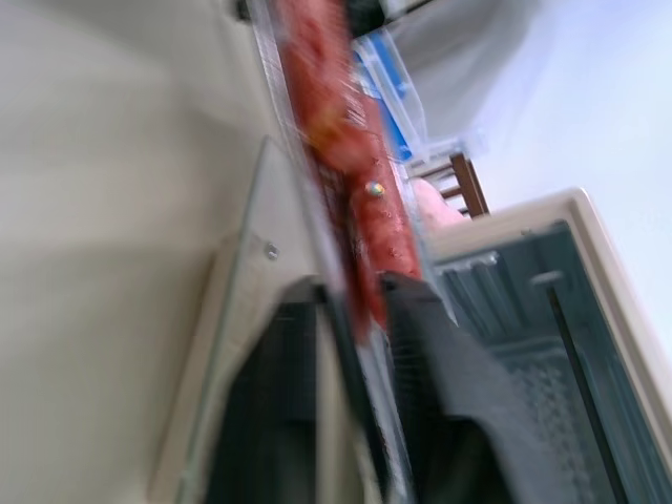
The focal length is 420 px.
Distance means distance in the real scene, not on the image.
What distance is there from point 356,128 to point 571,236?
0.237 meters

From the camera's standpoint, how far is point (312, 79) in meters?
0.116

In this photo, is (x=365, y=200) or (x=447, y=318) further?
(x=365, y=200)

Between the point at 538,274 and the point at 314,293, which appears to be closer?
the point at 314,293

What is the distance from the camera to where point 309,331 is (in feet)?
0.253

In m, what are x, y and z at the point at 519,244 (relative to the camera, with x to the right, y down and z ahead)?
(0.149, -0.006, 0.327)

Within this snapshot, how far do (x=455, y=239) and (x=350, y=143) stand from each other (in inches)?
9.54

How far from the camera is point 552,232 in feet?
0.982

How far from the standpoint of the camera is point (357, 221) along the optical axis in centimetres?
11.7

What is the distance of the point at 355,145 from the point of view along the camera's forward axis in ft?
0.381

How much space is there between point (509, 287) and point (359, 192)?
286 millimetres

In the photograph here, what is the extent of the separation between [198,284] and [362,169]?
0.460ft

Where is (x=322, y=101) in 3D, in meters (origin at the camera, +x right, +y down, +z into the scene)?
(-0.002, -0.042, 0.115)

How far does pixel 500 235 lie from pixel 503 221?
1.2 centimetres

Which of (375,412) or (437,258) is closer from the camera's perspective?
(375,412)

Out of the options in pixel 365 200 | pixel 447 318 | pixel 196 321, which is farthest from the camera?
pixel 196 321

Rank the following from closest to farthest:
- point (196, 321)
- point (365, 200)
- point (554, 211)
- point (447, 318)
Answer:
point (447, 318) < point (365, 200) < point (196, 321) < point (554, 211)

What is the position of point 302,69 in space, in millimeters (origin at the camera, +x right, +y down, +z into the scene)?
(-8, -51, 116)

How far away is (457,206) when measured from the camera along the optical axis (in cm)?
68.2

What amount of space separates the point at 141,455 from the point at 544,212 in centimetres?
29.3

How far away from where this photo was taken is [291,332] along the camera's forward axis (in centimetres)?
7.7

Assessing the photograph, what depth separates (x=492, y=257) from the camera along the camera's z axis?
0.345 meters

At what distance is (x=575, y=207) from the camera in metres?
0.278
